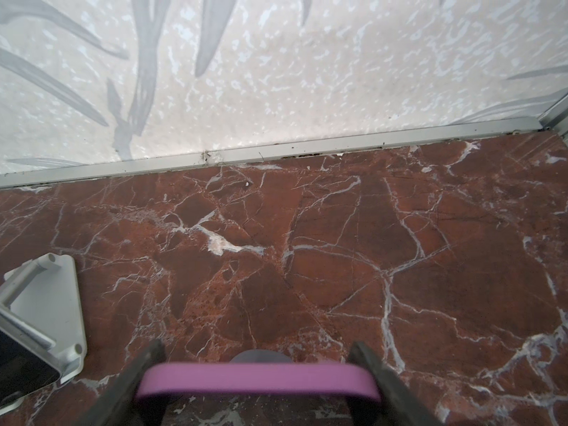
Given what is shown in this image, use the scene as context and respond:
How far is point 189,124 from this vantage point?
0.978 ft

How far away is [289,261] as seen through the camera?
260 millimetres

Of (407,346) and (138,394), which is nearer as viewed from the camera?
(138,394)

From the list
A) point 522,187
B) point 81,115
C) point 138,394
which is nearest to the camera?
point 138,394

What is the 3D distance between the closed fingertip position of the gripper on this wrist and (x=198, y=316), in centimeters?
16.2

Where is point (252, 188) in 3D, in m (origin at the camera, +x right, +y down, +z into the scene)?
(-0.041, -0.028, 0.295)

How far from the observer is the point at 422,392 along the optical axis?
22.1 centimetres

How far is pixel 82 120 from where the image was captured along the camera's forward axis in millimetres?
265

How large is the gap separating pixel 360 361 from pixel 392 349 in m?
0.187

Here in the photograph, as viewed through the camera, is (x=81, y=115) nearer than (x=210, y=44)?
No

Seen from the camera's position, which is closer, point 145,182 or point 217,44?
point 217,44

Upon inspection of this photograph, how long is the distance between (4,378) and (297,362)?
24.0 centimetres

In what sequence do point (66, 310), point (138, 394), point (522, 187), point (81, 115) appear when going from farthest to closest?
point (522, 187)
point (81, 115)
point (66, 310)
point (138, 394)

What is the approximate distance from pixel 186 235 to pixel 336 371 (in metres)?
0.237

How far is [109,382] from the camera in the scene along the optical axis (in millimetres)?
200

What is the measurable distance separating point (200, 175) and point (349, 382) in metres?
0.279

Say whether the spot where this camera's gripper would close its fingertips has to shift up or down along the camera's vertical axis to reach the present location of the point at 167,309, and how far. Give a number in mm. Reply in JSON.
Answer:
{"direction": "down", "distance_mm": 41}

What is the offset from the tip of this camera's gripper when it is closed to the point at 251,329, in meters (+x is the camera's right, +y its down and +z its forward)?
(-0.019, 0.055, 0.137)

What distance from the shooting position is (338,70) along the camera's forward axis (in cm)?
27.6

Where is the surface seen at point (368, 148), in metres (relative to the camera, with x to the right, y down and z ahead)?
(0.111, -0.082, 0.344)

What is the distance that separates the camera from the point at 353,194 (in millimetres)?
299

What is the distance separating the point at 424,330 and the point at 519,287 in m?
0.107

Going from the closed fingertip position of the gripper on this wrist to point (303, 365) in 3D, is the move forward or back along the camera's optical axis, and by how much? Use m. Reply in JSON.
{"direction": "back", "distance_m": 0.029}

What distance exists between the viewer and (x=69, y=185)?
28.2 cm

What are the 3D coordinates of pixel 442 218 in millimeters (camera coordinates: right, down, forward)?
(173, 6, 292)

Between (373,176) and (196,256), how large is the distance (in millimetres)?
230

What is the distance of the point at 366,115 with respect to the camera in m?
0.338
